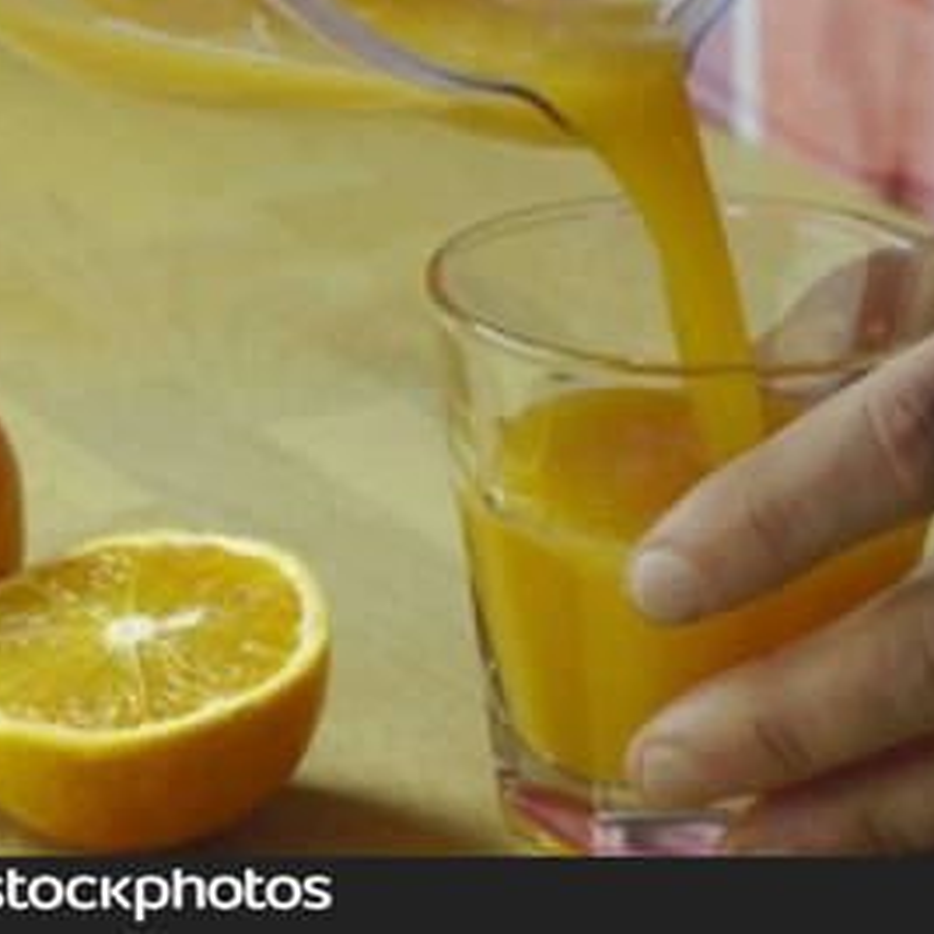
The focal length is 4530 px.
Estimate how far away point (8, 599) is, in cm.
77.9
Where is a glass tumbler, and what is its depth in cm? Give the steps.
Pixel: (631, 460)
Edges: (519, 830), (729, 201)
Size in pixels = √((729 − 519)² + (830 − 201)²) = 663 px
True size ≈ 10.9 cm
Distance = focal length × true size / size in pixels = 4530 × 10.9 / 663 = 74.5 cm
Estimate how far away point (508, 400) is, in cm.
73.6
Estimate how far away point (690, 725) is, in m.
0.721
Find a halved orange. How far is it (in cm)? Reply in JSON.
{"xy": [134, 687], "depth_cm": 75.0}
